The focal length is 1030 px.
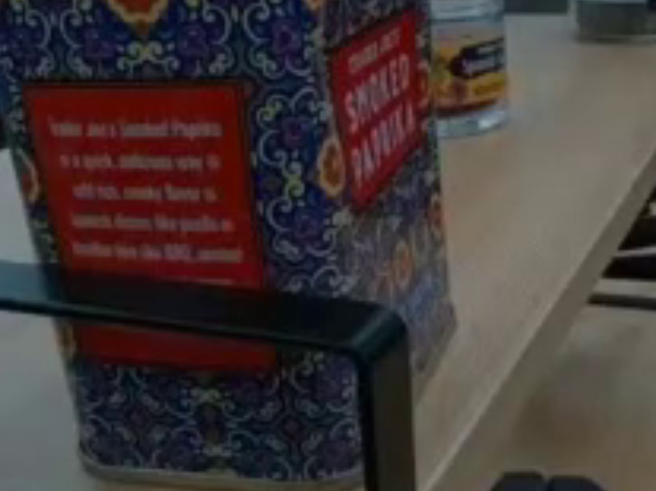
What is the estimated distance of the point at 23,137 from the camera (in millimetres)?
138

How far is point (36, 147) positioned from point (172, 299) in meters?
0.03

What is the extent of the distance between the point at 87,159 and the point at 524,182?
0.523 feet

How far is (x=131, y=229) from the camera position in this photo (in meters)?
0.14

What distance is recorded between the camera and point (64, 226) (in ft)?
0.46

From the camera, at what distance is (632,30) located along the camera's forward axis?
428 mm

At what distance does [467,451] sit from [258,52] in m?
0.07

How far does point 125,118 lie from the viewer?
131mm

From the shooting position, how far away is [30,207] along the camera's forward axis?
0.14 m

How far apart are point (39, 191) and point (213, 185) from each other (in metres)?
0.03

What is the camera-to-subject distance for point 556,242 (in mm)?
229

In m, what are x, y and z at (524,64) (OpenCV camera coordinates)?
(0.077, -0.070, 0.403)

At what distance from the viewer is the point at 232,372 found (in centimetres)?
13.9

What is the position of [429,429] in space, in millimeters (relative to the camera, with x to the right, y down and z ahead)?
(16, 29, 159)

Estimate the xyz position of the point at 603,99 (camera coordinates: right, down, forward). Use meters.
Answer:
(0.094, -0.049, 0.345)

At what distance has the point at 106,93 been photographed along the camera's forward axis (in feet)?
0.43

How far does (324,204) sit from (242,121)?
15 millimetres
